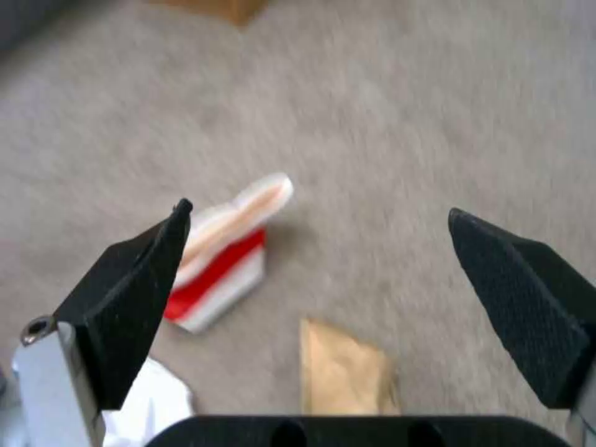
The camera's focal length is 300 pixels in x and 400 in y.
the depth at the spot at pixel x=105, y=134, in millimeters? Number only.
396
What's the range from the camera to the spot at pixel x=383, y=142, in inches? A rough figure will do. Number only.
14
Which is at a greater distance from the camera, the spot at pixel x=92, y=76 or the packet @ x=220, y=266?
spot at pixel x=92, y=76
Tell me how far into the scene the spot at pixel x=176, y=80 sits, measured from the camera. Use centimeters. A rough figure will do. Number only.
46
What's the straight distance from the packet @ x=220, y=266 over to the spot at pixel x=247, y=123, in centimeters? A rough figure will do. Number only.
19
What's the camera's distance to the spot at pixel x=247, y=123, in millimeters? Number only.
395
